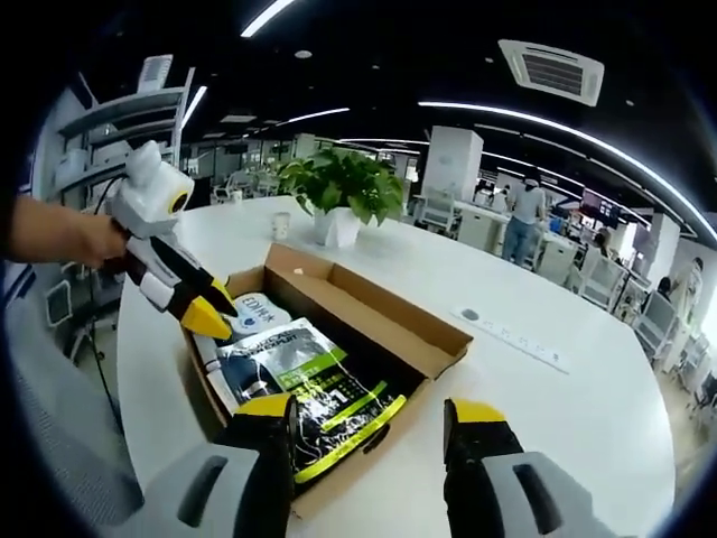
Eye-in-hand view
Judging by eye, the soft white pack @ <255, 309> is 281 mm from the camera.
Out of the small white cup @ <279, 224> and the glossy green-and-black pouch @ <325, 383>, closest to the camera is the glossy green-and-black pouch.
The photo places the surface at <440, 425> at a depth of 235 mm.
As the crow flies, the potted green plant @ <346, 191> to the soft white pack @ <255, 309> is 435 mm.
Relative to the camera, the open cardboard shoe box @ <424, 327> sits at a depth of 355 mm.
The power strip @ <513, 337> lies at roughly 403 mm from the camera.
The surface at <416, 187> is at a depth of 5389 mm.
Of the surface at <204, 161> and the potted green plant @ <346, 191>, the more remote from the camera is the surface at <204, 161>.
